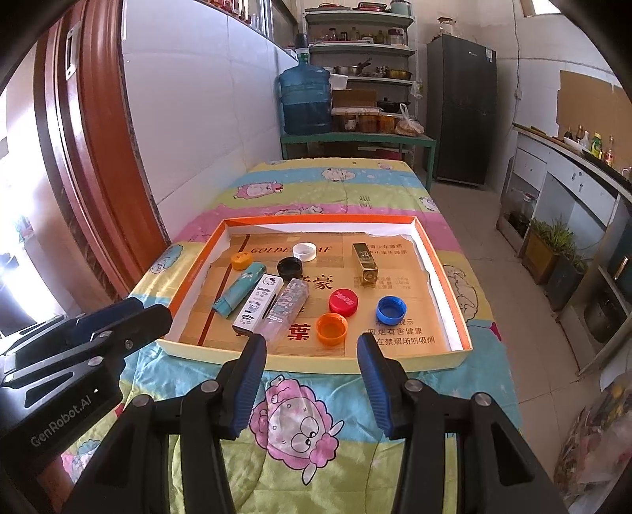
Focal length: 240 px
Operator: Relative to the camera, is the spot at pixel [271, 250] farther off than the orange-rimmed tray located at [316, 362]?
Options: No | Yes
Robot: Yes
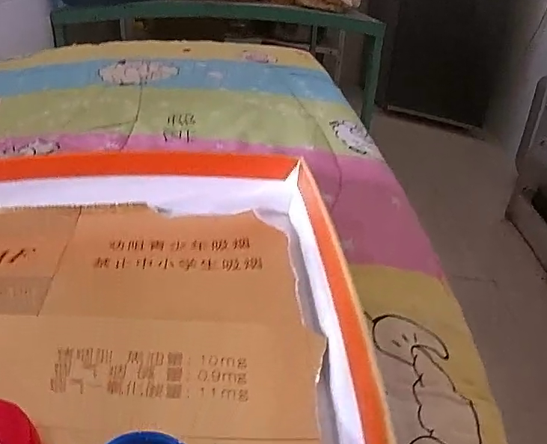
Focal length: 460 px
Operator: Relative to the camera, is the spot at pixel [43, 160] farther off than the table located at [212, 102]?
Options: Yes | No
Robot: No
